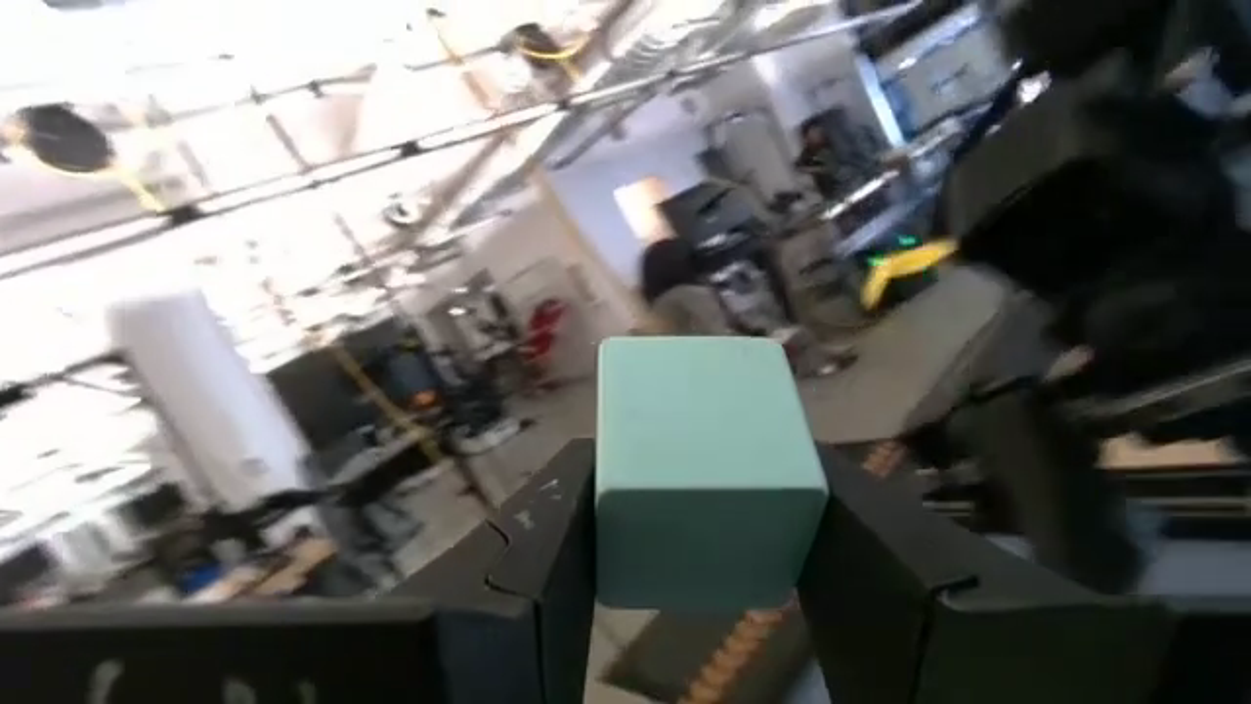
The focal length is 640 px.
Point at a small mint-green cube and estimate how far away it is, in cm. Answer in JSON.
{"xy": [710, 478], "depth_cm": 8.1}
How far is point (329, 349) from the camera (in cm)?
250.4
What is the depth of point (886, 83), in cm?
465.8
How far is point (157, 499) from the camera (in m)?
2.939
